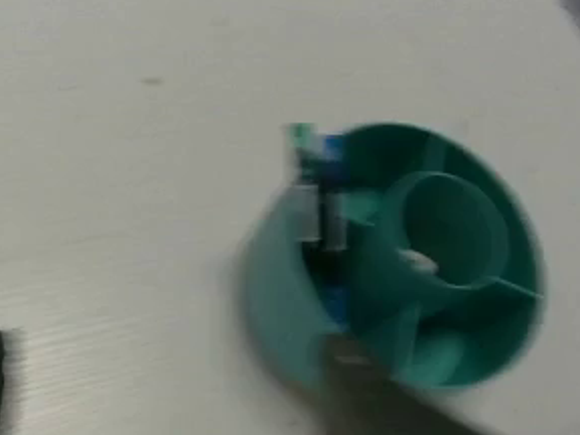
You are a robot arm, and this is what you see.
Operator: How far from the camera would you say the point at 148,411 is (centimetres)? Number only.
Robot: 41
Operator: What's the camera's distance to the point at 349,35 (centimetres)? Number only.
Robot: 58
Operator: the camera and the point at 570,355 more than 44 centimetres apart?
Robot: yes
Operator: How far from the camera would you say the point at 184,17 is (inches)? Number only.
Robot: 21
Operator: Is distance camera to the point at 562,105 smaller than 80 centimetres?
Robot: yes
